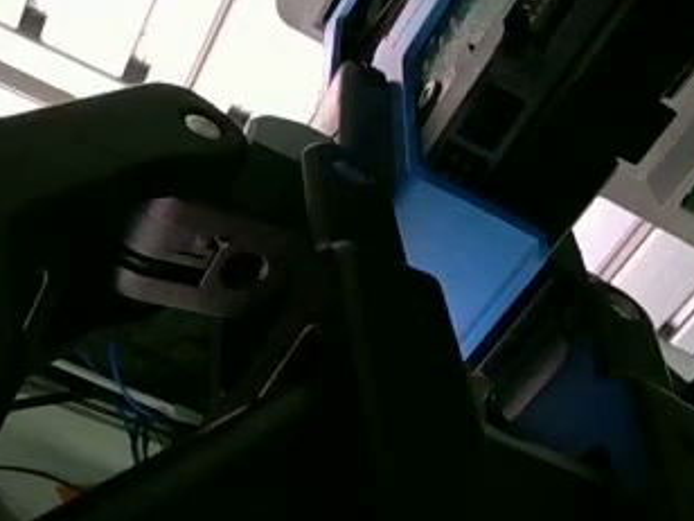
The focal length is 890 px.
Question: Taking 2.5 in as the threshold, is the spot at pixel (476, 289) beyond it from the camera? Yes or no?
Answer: yes

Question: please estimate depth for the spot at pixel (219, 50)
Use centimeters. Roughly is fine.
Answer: 32 cm

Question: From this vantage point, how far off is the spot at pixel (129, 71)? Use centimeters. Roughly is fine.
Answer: 32 cm

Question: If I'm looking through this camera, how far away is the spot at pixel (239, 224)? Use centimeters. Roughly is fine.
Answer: 11 cm

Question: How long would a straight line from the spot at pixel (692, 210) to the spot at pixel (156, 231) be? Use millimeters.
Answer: 245 mm

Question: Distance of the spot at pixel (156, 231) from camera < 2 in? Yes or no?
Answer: no

